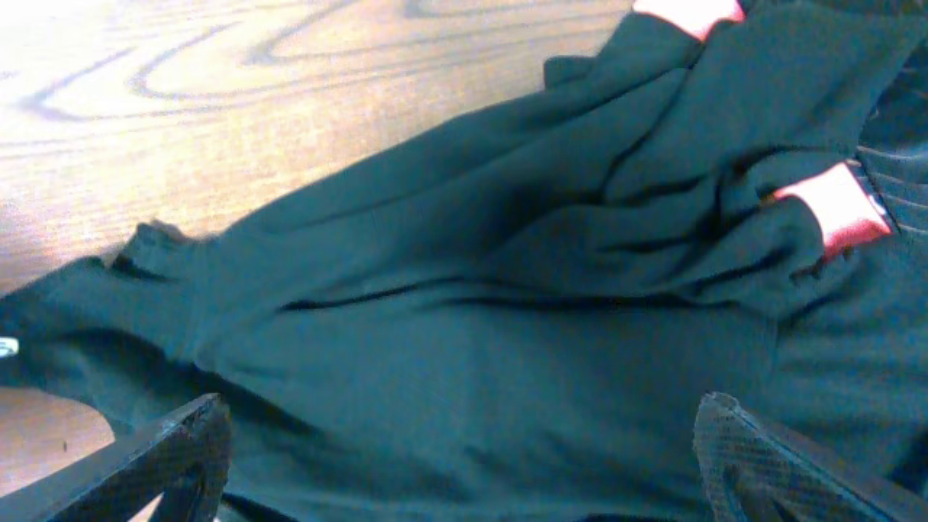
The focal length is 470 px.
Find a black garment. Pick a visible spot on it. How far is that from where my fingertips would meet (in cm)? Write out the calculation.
Where the fingertips would meet: at (458, 431), depth ≈ 9.5 cm
Black garment: at (466, 324), depth ≈ 27.9 cm
Ahead = object depth - fingertip depth = 27.9 - 9.5 = 18.4 cm
Right of the fingertips ≈ 0.4 cm
Down from the fingertips ≈ 0.4 cm
Total distance = √(ahead² + right² + down²) = √(18.4² + 0.4² + 0.4²) = 18.4 cm
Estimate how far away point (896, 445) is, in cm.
25.4
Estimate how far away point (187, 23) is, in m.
0.41
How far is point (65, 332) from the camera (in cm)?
30.6
